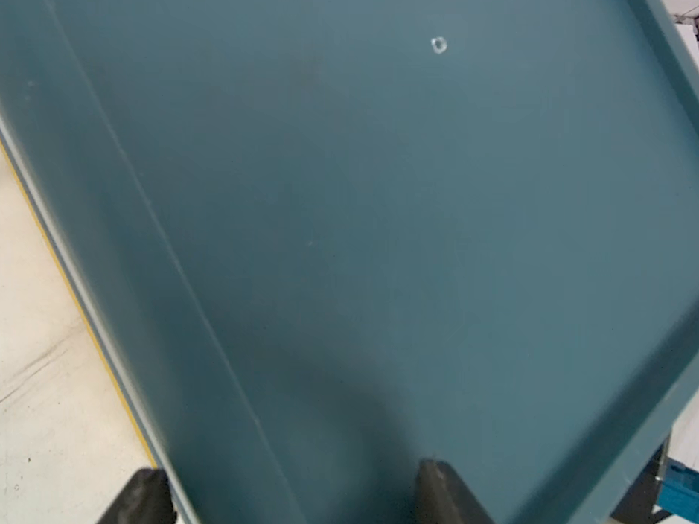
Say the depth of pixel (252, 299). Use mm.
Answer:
Approximately 89 millimetres.
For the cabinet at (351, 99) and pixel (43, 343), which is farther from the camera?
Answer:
Pixel (43, 343).
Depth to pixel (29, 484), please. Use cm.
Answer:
Approximately 24.7 centimetres.
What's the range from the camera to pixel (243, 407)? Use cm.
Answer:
Approximately 8.1 centimetres.
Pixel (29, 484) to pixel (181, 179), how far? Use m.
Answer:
Approximately 0.243 metres.
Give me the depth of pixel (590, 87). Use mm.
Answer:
Approximately 145 millimetres.
